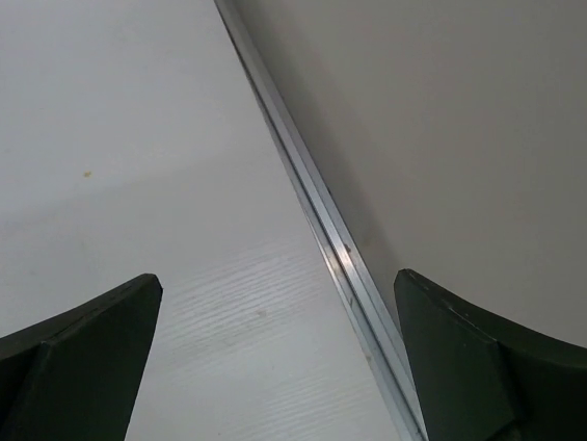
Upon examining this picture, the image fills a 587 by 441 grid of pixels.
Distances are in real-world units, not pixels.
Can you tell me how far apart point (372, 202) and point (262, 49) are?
0.731 feet

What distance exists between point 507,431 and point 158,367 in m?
0.280

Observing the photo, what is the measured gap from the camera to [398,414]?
1.004 ft

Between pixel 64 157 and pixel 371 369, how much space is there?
32.1cm

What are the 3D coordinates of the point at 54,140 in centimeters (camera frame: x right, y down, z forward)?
(-21.8, -7.2, 37.1)

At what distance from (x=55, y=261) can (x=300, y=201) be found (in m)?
0.211

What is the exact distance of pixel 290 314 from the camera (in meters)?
0.328

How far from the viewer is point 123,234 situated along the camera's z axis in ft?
1.123

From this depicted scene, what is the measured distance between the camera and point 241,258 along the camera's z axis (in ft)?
1.125

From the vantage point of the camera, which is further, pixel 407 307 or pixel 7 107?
pixel 7 107

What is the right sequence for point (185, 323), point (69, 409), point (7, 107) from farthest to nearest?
point (7, 107) → point (185, 323) → point (69, 409)

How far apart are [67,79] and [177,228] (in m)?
0.195

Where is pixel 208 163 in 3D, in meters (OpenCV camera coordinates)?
(-0.078, -0.051, 0.375)

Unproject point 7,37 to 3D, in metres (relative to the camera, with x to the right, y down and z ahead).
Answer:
(-0.289, -0.184, 0.411)

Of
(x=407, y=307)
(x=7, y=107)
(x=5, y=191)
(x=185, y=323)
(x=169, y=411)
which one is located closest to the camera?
(x=407, y=307)

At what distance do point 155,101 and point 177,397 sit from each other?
0.269 m

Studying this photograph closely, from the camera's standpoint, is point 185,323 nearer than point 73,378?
No

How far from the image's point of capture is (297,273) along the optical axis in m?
0.342

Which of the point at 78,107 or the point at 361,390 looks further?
the point at 78,107

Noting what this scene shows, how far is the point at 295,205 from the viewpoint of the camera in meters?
0.366

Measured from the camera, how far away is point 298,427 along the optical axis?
29.6 cm

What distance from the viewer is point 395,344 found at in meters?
0.333

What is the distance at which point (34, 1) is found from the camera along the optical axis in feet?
1.421
